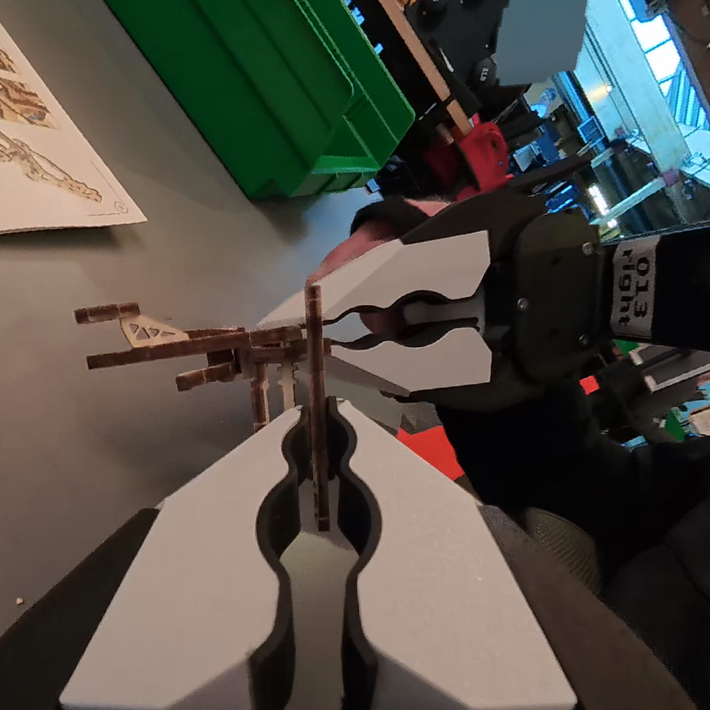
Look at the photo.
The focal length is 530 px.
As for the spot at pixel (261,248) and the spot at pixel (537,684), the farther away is the spot at pixel (261,248).
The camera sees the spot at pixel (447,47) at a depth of 70 inches.
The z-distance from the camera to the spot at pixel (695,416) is 110 inches.
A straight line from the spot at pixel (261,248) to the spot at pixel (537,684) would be 14 inches long.
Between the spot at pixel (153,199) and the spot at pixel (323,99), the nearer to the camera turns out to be the spot at pixel (153,199).
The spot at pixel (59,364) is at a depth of 8 inches.
